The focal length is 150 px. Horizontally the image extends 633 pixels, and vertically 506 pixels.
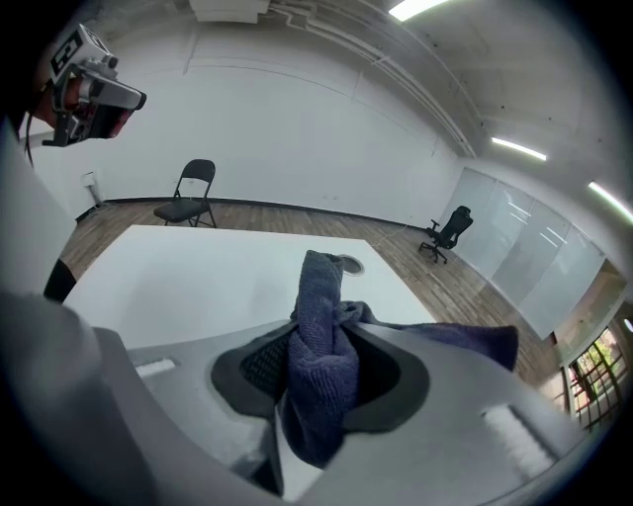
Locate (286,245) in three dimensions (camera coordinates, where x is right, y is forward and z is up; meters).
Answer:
(-0.069, 0.296, 0.009)

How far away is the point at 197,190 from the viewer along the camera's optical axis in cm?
192.6

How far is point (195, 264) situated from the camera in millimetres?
192

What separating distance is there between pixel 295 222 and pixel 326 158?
48.05 inches

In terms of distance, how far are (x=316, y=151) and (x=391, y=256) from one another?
2004mm

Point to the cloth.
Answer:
[321, 366]

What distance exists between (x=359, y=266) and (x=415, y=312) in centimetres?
13.9

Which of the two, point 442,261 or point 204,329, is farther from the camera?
point 442,261

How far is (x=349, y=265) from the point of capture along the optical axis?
29.5cm

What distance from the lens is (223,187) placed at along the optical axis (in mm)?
2086

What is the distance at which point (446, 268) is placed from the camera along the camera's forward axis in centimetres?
218.6

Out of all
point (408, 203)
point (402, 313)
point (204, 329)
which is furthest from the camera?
point (408, 203)

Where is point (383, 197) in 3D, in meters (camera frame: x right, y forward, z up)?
(1.319, 2.915, 1.120)

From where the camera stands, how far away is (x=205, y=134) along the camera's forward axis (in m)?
1.549

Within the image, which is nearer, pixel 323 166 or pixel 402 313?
pixel 402 313

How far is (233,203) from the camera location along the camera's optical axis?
226.8cm

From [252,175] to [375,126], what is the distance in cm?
223.7

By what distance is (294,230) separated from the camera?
197.0 cm
